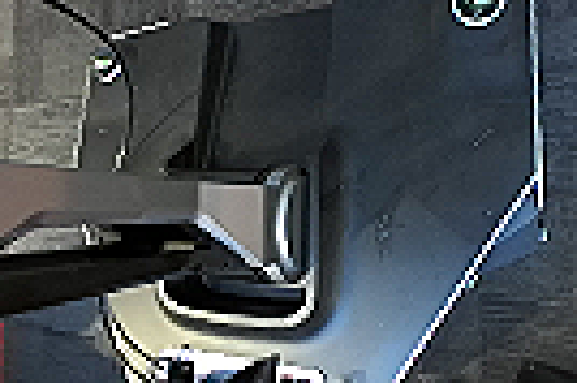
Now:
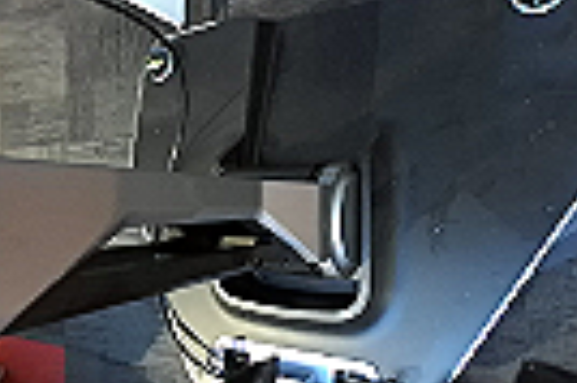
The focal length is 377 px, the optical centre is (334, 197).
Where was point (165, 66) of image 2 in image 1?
[113, 66]
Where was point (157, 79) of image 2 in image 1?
[104, 79]
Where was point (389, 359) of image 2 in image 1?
[337, 364]
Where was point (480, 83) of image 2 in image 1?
[425, 91]
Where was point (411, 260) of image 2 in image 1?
[358, 264]
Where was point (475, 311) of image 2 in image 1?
[420, 313]
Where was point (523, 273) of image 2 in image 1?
[464, 274]
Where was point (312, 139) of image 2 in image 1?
[263, 143]
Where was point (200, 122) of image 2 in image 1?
[149, 124]
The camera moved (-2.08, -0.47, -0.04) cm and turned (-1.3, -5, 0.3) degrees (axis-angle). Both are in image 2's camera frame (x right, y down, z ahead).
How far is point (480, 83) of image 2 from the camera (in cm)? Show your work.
Same point in image 1: (425, 91)
Lens distortion: small
Without the rotation = (425, 91) rotated by (1.3, 5, -0.3) degrees = (461, 78)
Shift in x = 461 − 480 = -19 px
Pixels from centre = 461 − 334 = 127 px
Depth = (focal length × move right − pixels from centre × move ahead) / shift = (377 × (-2.08) − 127 × (-0.04)) / (-19) = (-784.16 − (-5.08)) / (-19) = -779.08 / (-19) = 41.0 cm
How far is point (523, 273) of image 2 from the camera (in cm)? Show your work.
Same point in image 1: (464, 274)
Lens distortion: small
Without the rotation = (464, 274) rotated by (1.3, 5, -0.3) degrees = (502, 267)
Shift in x = 502 − 523 = -21 px
Pixels from centre = 502 − 334 = 168 px
Depth = (focal length × move right − pixels from centre × move ahead) / shift = (377 × (-2.08) − 168 × (-0.04)) / (-21) = (-784.16 − (-6.72)) / (-21) = -777.44 / (-21) = 37.0 cm
